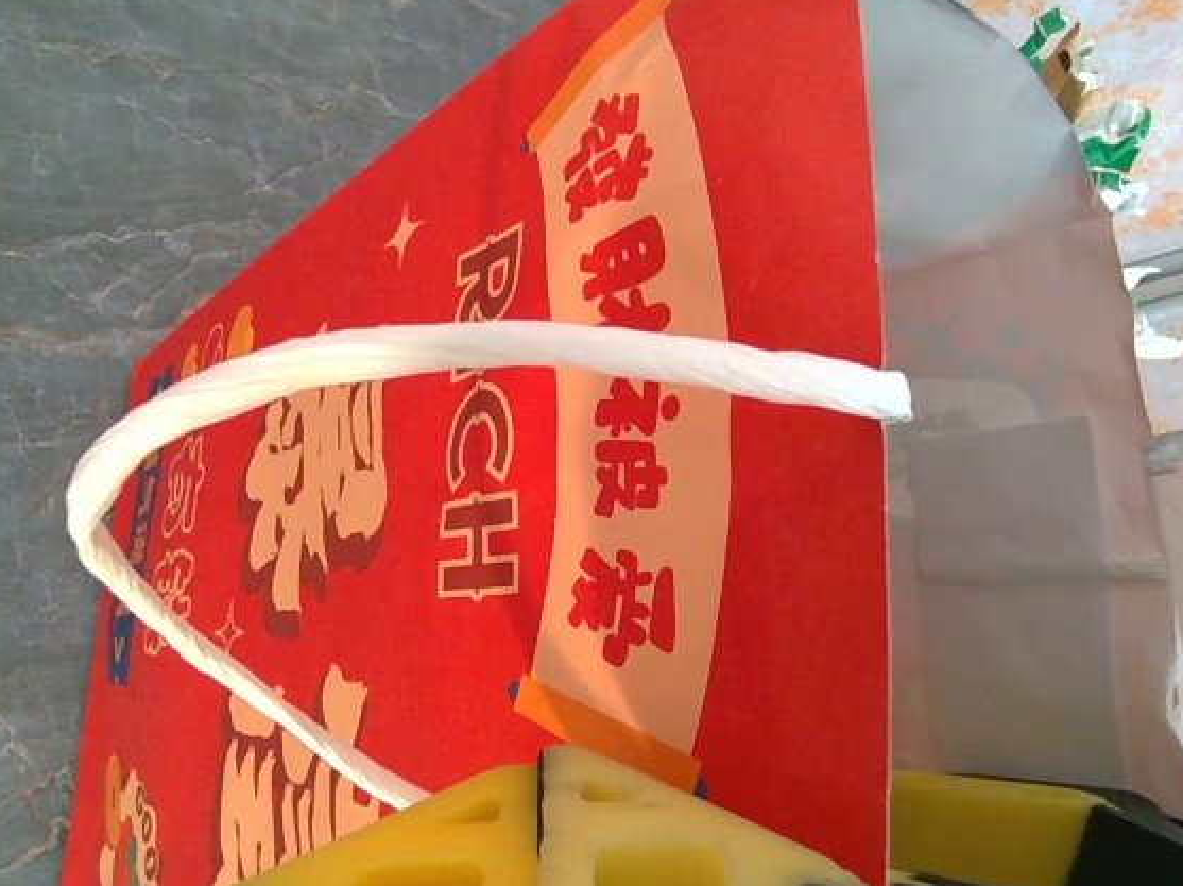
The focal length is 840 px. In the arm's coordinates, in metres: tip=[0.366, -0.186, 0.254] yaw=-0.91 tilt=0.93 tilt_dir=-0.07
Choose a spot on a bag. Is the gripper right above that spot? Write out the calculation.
Bag: pixel (449, 504)
Going straight down, the gripper lands at: (85, 705)
Gap right in the picture ≈ 0.013 m
Gap up in the picture ≈ 0.041 m
Picture right, in the arm's axes = (cos(yaw), sin(yaw)) = (cos(-0.91), sin(-0.91)) = (0.614, -0.790)
Picture up, in the arm's axes = (-sin(yaw), cos(yaw)) = (0.790, 0.614)
Move = gap right × picture right + gap up × picture up = 0.013 × (0.614, -0.790) + 0.041 × (0.790, 0.614) = (0.040, 0.015) m
Target = tip + move = (0.366, -0.186) + (0.040, 0.015) = (0.406, -0.171) m
Length of the move = √(0.040² + 0.015²) = 0.043 m
Lined up (within 0.02 m)? 0.043 ≥ 0.02, so no
